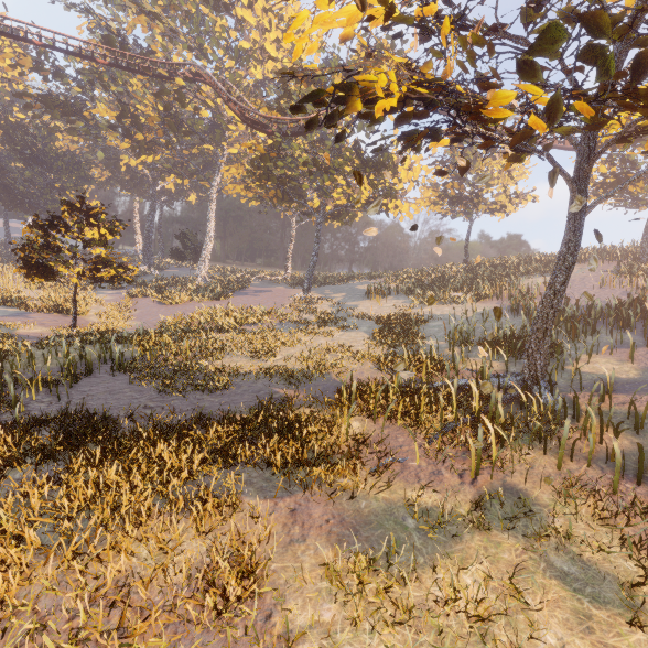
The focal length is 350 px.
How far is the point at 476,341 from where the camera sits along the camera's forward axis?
15.4 m

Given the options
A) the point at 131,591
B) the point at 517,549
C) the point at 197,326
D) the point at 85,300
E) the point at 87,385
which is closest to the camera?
the point at 131,591

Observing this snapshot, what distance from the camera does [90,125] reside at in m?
42.6

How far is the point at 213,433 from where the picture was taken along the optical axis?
806 centimetres

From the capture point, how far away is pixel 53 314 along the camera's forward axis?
2450 centimetres

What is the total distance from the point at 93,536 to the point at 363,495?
14.7 feet

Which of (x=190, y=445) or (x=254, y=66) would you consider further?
(x=254, y=66)

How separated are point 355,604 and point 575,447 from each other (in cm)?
595

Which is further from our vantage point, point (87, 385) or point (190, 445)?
point (87, 385)

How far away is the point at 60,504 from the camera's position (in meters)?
6.35

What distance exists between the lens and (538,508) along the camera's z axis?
19.1ft

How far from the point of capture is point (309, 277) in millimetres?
32282

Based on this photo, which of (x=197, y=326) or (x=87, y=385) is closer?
(x=87, y=385)

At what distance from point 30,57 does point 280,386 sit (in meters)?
50.6

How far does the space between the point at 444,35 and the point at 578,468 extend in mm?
7567

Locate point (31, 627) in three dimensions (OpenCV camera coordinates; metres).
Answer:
(-3.44, 3.58, 4.08)

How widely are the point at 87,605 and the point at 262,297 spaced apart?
3055cm

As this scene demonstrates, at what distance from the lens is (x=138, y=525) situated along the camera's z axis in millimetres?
5798

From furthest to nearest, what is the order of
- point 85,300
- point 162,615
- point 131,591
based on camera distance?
point 85,300, point 131,591, point 162,615

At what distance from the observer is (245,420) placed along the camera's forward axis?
28.7 ft

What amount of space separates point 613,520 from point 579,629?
225cm

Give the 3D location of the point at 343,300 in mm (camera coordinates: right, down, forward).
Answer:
(1650, -1936, 29933)

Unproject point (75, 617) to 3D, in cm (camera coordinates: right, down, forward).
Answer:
(-314, 372, 437)
